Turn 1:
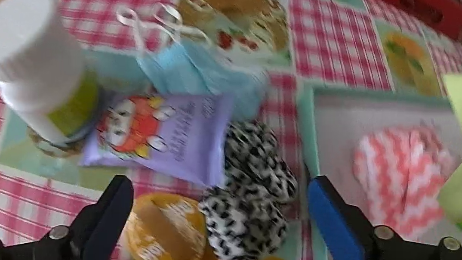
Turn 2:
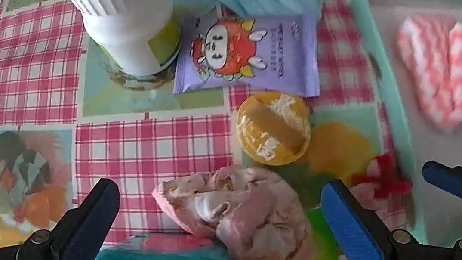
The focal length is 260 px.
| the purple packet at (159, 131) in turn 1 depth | 161 mm |
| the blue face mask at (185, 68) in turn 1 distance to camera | 190 mm |
